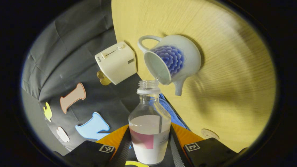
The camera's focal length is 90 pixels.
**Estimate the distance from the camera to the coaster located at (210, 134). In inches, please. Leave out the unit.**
7.5

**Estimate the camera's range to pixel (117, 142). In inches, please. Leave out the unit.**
2.9

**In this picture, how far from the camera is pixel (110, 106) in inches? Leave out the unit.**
18.7

